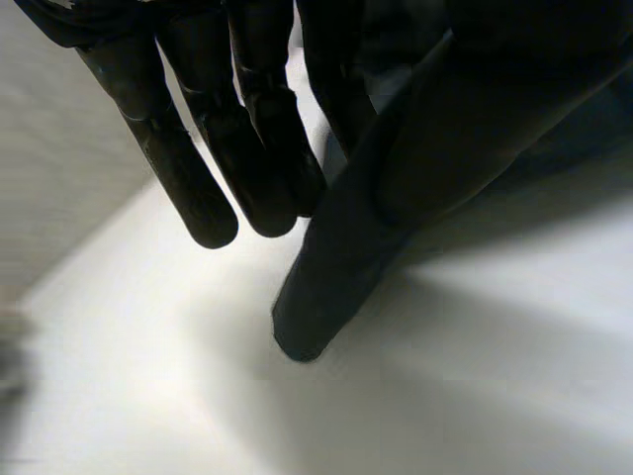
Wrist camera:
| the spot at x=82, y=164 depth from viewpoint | 20.1 in |
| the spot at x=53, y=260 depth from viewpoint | 19.7 in |
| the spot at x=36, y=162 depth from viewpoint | 18.8 in |
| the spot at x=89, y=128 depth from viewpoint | 20.2 in |
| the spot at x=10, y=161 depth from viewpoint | 18.2 in |
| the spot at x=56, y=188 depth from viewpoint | 19.5 in |
